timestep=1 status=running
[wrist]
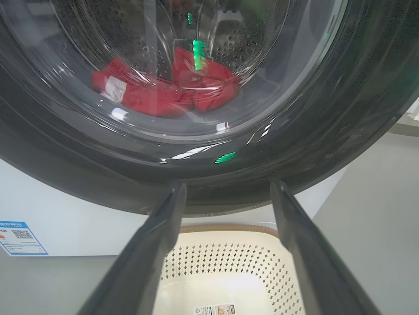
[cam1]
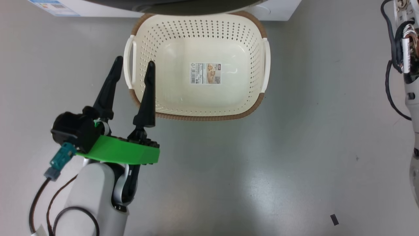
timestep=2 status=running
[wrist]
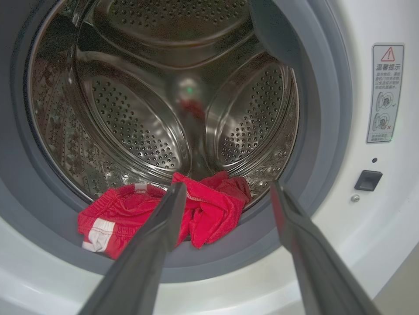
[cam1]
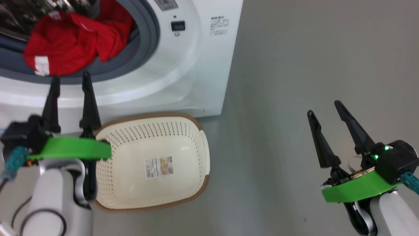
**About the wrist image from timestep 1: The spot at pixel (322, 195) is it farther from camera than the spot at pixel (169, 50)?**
Yes

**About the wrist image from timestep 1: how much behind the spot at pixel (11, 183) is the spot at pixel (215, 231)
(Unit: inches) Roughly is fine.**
3 inches

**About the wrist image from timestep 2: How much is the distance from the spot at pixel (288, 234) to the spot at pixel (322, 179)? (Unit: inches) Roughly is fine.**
5 inches

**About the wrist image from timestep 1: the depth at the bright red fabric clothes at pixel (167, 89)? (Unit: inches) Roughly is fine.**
12 inches

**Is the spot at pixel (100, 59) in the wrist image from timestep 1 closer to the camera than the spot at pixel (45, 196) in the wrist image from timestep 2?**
No

